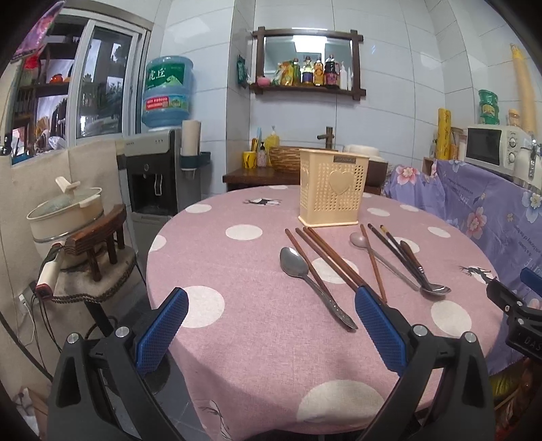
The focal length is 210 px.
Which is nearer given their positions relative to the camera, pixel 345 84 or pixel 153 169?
pixel 153 169

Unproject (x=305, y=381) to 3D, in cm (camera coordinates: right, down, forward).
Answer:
(2.7, 12.4, 13.4)

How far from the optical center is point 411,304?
20.6 centimetres

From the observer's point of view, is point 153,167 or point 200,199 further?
point 200,199

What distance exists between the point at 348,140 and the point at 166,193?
115.3cm

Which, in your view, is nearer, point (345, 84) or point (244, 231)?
point (244, 231)

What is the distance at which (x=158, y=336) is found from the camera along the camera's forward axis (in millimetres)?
70

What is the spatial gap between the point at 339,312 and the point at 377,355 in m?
0.06

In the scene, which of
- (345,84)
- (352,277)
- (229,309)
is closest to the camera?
(229,309)

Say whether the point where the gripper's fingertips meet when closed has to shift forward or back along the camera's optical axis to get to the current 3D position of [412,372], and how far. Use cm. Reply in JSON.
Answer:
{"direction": "back", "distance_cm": 8.8}

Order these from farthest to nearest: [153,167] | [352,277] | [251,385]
[153,167] → [352,277] → [251,385]

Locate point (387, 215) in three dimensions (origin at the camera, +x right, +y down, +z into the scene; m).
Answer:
(0.319, -0.034, 0.513)

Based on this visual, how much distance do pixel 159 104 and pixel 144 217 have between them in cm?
58.0

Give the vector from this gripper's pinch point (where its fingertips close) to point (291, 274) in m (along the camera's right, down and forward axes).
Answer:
(0.027, 0.027, 0.140)

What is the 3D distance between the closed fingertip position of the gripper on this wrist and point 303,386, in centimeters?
9.5

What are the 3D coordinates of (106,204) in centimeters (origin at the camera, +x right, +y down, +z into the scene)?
(-81.0, -11.5, 77.7)

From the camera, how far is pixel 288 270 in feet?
0.90

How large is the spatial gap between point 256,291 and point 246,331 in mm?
64

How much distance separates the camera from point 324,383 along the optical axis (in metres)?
0.13

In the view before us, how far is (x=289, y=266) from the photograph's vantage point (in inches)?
10.85

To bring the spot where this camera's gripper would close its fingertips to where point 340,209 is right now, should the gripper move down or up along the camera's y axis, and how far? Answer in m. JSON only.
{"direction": "up", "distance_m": 0.074}

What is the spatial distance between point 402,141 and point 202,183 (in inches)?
53.38

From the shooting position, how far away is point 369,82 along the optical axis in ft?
3.43

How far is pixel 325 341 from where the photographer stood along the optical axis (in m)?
0.17

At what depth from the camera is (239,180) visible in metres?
1.01

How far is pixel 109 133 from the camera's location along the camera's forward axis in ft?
2.46

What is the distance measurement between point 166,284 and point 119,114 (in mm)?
1112
